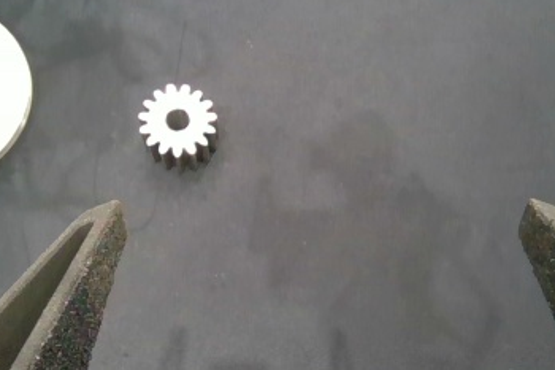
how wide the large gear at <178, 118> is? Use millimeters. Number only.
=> 49
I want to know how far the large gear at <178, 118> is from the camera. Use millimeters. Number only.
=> 348
